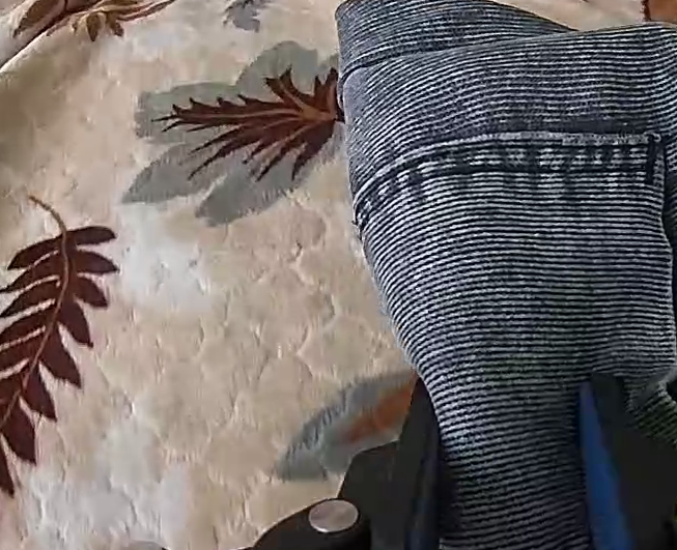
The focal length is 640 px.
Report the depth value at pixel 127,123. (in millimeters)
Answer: approximately 345 millimeters
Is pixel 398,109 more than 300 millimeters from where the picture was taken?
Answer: nope
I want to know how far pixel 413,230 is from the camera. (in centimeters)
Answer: approximately 12.0 centimeters
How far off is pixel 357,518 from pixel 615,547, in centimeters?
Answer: approximately 3.6 centimeters
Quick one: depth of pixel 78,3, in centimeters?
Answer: approximately 41.9 centimeters
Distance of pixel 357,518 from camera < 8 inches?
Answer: yep
